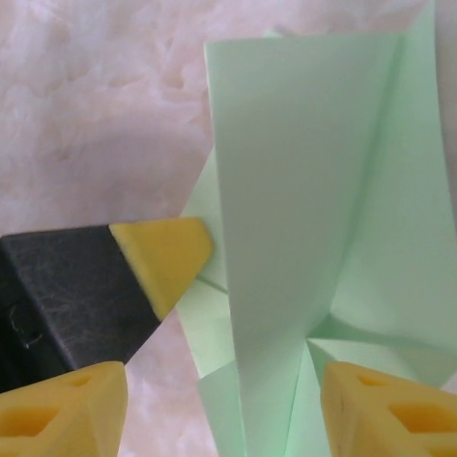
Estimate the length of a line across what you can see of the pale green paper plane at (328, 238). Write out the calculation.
Real size ~ 8.5 cm
Endpoints: (216, 252), (453, 224)
Size in the image = sqrt((453 - 216)**2 + (252 - 224)**2) = 239 px
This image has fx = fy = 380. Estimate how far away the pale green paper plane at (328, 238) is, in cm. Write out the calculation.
Distance = focal length * real size / size in the image = 380 * 8.5 / 239 = 13.5 cm
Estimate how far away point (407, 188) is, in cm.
12.0
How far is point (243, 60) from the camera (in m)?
0.147
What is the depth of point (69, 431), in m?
0.062
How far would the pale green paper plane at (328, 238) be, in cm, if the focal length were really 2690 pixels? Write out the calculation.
Distance = focal length * real size / size in the image = 2690 * 8.5 / 239 = 95.7 cm
